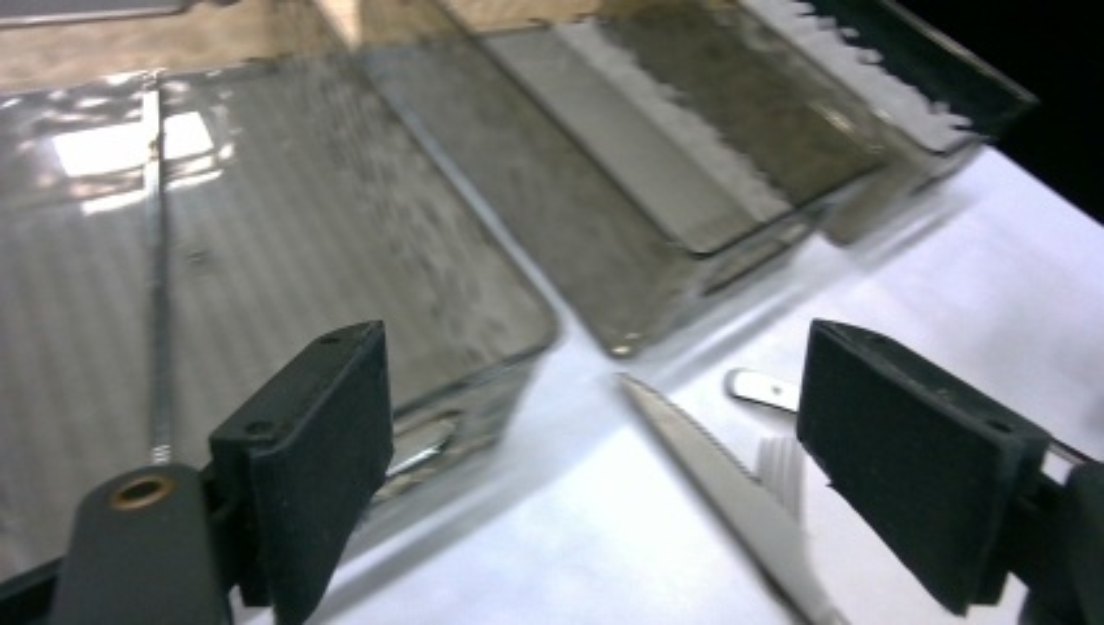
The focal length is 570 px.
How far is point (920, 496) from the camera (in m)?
0.073
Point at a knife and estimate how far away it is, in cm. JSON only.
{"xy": [764, 527], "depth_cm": 22.1}
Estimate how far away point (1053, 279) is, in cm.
39.1
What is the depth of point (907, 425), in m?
0.075
